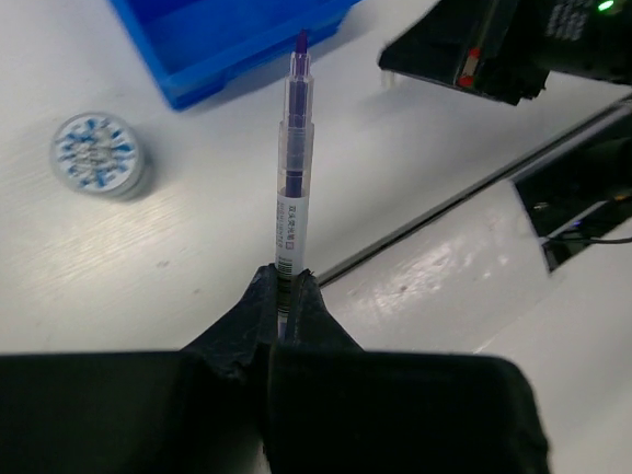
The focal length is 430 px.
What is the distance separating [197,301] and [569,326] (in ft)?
1.404

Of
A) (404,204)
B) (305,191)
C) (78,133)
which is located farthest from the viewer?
(404,204)

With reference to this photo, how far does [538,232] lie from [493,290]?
87 millimetres

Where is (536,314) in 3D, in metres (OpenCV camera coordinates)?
(0.255, 0.090, 0.501)

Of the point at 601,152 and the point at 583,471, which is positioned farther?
the point at 583,471

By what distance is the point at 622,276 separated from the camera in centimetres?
53.2

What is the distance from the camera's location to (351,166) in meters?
0.443

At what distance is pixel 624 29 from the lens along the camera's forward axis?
0.195m

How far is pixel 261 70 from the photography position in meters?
0.420

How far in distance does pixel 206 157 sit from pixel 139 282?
0.436 ft

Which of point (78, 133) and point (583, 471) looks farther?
point (583, 471)

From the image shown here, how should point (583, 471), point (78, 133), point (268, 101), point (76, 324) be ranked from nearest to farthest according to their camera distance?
point (78, 133)
point (76, 324)
point (268, 101)
point (583, 471)

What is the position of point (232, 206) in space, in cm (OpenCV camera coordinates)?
(-8.0, -3.0, 41.3)

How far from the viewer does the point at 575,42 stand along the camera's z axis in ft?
0.688

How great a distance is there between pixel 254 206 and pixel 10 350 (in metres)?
0.249

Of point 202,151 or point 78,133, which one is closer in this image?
point 78,133

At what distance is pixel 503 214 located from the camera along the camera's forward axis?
48.3 cm

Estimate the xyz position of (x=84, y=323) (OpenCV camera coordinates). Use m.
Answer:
(-0.208, 0.078, 0.382)

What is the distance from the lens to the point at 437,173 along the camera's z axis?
467mm

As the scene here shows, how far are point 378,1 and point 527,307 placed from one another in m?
0.376

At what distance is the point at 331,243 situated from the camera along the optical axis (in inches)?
17.25

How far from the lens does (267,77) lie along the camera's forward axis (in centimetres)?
42.1
